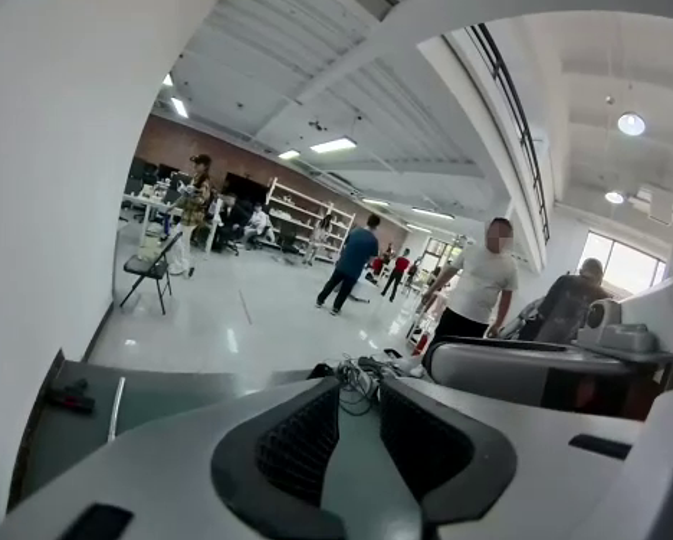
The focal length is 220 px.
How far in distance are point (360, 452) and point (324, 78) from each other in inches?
123.44

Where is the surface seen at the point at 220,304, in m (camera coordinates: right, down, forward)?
(-1.466, 0.431, 2.611)

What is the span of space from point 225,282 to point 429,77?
11.620 ft

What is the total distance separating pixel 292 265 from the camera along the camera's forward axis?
5730mm

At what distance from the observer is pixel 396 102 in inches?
80.19

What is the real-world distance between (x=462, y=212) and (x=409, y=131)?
2.606m

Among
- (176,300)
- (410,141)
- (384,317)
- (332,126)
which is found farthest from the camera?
(384,317)

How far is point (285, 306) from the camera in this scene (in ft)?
10.904

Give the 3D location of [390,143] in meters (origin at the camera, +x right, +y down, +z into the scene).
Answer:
(0.812, -2.004, 3.074)

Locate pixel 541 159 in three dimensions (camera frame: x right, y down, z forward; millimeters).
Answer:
(4510, -2539, 3331)

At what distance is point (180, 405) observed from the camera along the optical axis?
91.9cm

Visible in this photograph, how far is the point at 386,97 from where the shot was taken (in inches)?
79.18

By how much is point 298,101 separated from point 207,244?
9.417 ft

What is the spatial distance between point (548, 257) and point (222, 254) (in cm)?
897.6

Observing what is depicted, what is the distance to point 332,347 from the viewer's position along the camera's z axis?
103.63 inches

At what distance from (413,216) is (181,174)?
524.3 cm

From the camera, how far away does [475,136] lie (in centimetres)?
158.5

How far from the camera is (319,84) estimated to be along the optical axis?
76.04 inches

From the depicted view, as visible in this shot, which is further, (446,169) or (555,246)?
(555,246)

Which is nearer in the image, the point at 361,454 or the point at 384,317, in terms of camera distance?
the point at 361,454

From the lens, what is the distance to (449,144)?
2371 millimetres

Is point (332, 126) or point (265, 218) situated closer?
point (332, 126)

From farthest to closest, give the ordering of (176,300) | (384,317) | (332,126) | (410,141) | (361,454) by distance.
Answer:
1. (384,317)
2. (332,126)
3. (410,141)
4. (176,300)
5. (361,454)
